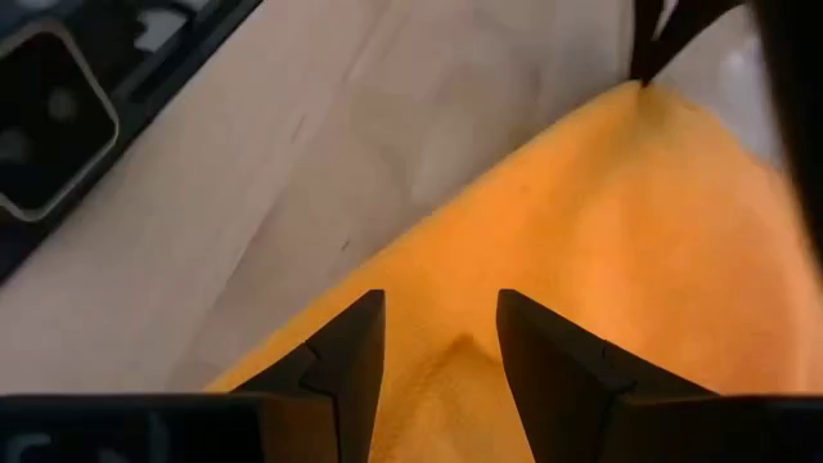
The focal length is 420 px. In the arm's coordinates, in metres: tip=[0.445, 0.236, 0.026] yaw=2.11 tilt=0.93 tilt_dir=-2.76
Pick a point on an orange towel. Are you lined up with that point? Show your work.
Orange towel: at (630, 220)
Going straight down, the gripper lands at: (418, 343)
Gap right in the image ≈ 0.099 m
Gap up in the image ≈ 0.062 m
Image right, in the arm's axes = (cos(yaw), sin(yaw)) = (cos(2.11), sin(2.11)) = (-0.513, 0.858)
Image up, in the arm's axes = (-sin(yaw), cos(yaw)) = (-0.858, -0.513)
Move = gap right · image right + gap up · image up = 0.099 · (-0.513, 0.858) + 0.062 · (-0.858, -0.513) = (-0.104, 0.053) m
Target = tip + move = (0.445, 0.236) + (-0.104, 0.053) = (0.341, 0.289) m
Distance to move = √((-0.104)² + 0.053²) = 0.117 m
Lined up (within 0.02 m)? 0.117 ≥ 0.02, so no
